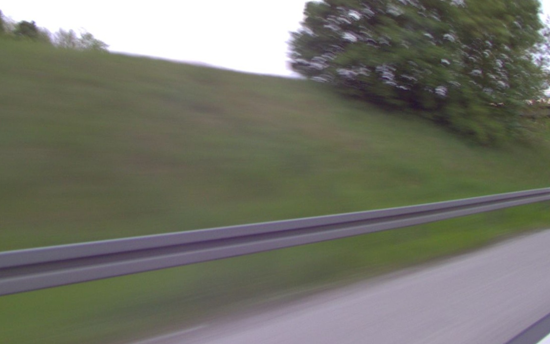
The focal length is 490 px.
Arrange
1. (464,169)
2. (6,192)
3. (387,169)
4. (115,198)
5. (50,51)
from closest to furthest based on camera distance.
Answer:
1. (6,192)
2. (115,198)
3. (50,51)
4. (387,169)
5. (464,169)

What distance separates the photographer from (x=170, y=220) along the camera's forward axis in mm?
8380

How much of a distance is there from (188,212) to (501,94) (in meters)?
25.5

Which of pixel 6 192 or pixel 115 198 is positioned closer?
pixel 6 192

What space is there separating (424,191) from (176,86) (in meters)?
8.08

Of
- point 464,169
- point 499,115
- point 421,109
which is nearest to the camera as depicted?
point 464,169

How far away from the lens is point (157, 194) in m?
9.29

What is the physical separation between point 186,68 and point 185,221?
32.8ft

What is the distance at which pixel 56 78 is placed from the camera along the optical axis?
11.3 metres

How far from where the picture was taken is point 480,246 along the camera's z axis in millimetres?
9086

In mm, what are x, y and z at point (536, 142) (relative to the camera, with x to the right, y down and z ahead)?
(17885, -2014, 36997)

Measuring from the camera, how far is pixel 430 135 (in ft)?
78.2

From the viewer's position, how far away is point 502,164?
2443 cm

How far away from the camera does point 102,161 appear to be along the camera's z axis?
9085mm

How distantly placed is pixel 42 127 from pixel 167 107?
14.5ft

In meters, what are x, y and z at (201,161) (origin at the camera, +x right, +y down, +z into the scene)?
(-1.67, -0.22, 10.96)

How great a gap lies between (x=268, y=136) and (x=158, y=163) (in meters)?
5.07

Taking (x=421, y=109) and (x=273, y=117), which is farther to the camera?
(x=421, y=109)

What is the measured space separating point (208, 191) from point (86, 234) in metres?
3.32

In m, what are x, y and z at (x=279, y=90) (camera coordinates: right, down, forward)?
(0.16, -3.26, 20.49)

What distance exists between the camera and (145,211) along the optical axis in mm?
8590

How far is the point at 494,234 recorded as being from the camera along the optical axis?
10.2 m
